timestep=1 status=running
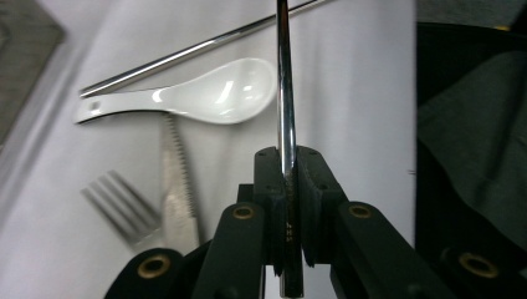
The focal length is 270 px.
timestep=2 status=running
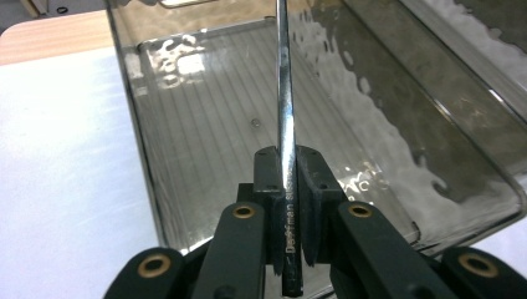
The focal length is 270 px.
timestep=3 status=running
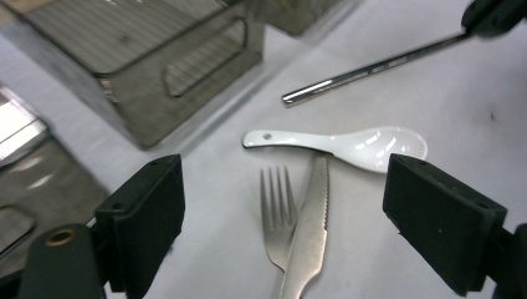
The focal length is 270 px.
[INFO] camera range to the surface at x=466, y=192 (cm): 7.0
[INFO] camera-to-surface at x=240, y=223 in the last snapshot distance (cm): 18.1
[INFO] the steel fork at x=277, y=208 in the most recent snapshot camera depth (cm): 18.8
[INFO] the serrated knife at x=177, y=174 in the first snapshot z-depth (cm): 15.5
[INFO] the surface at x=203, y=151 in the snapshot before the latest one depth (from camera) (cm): 20.5
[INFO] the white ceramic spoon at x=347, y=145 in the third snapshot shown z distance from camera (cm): 21.3
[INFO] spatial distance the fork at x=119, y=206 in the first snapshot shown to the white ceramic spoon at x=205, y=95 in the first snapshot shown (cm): 8.4
